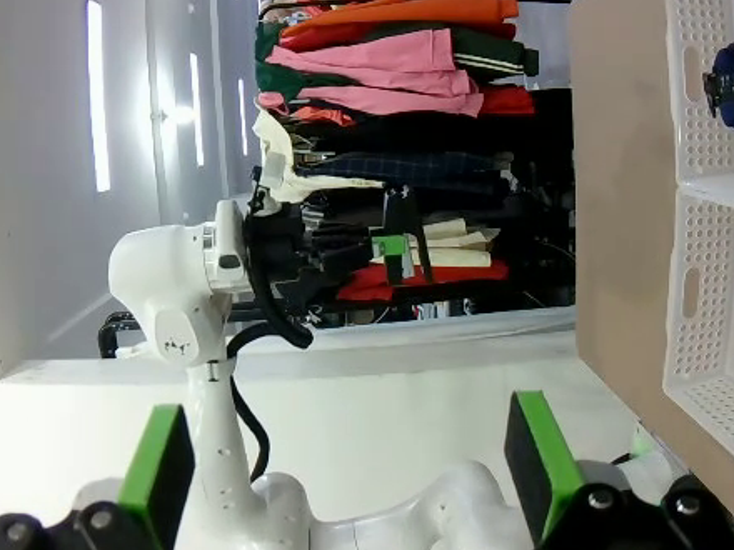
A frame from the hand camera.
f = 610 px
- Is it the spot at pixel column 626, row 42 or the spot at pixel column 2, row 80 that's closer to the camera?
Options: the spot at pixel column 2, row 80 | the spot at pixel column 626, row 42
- the spot at pixel column 626, row 42
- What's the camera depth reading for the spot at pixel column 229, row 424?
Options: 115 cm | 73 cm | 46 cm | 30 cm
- 73 cm
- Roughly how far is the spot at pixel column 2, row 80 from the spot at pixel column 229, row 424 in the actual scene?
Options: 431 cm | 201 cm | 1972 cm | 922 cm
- 201 cm
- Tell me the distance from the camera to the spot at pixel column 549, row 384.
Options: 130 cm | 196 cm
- 196 cm
